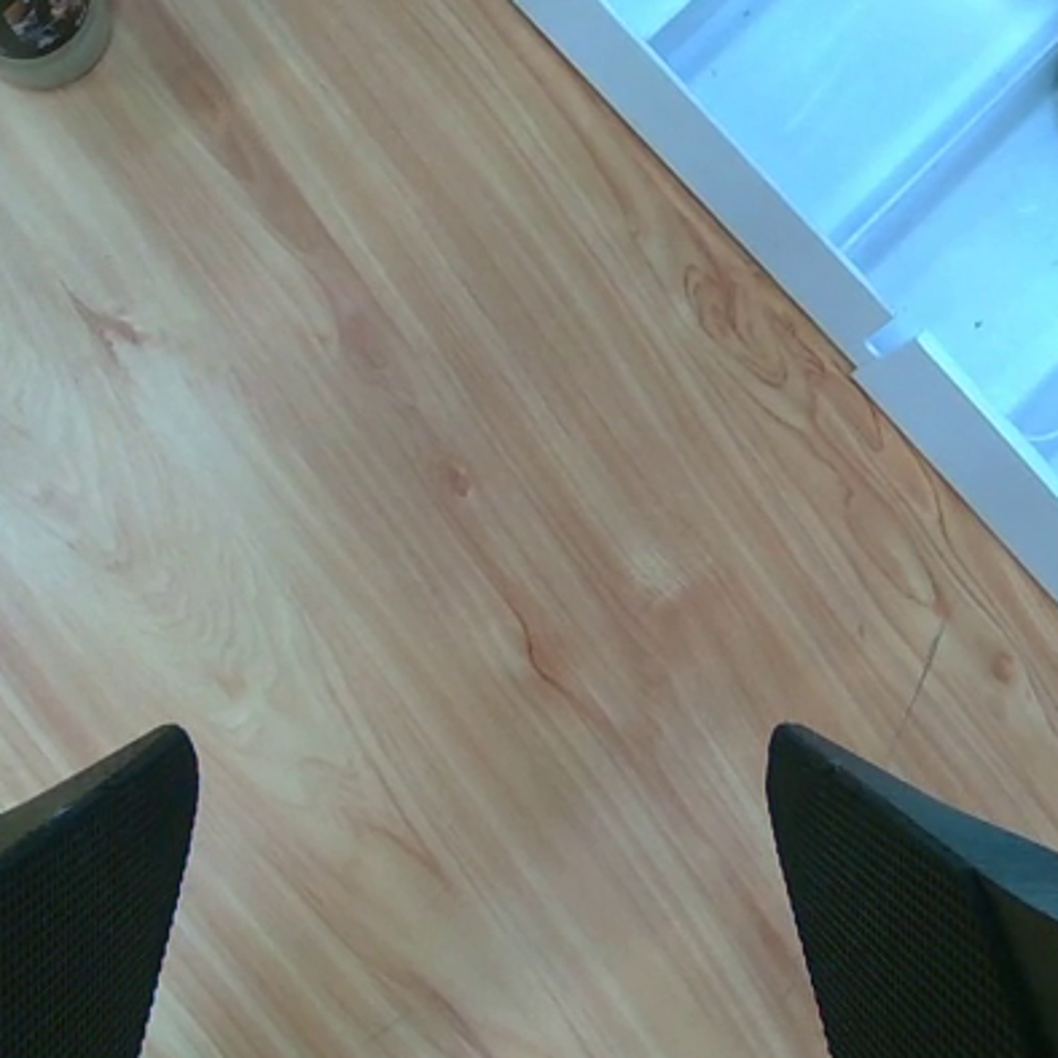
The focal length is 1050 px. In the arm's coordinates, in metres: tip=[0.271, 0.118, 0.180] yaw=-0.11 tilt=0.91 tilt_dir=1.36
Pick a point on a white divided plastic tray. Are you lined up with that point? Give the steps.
White divided plastic tray: at (863, 122)
Where the gripper would land if lowered vertically: (421, 706)
Error right in the image ≈ 0.137 m
Error up in the image ≈ 0.181 m
Image right, in the arm's axes = (cos(yaw), sin(yaw)) = (cos(-0.11), sin(-0.11)) = (0.994, -0.110)
Image up, in the arm's axes = (-sin(yaw), cos(yaw)) = (0.110, 0.994)
Move = error right × image right + error up × image up = 0.137 × (0.994, -0.110) + 0.181 × (0.110, 0.994) = (0.156, 0.165) m
Target = tip + move = (0.271, 0.118) + (0.156, 0.165) = (0.427, 0.283) m
Length of the move = √(0.156² + 0.165²) = 0.227 m
Lined up (within 0.02 m)? 0.227 ≥ 0.02, so no
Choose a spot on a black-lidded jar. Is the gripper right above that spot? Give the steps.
Black-lidded jar: at (38, 28)
Where the gripper would land if lowered vertically: (421, 706)
Error right in the image ≈ -0.106 m
Error up in the image ≈ 0.185 m
Image right, in the arm's axes = (cos(yaw), sin(yaw)) = (cos(-0.11), sin(-0.11)) = (0.994, -0.110)
Image up, in the arm's axes = (-sin(yaw), cos(yaw)) = (0.110, 0.994)
Move = error right × image right + error up × image up = -0.106 × (0.994, -0.110) + 0.185 × (0.110, 0.994) = (-0.085, 0.196) m
Target = tip + move = (0.271, 0.118) + (-0.085, 0.196) = (0.186, 0.314) m
Length of the move = √((-0.085)² + 0.196²) = 0.214 m
Lined up (within 0.02 m)? 0.214 ≥ 0.02, so no
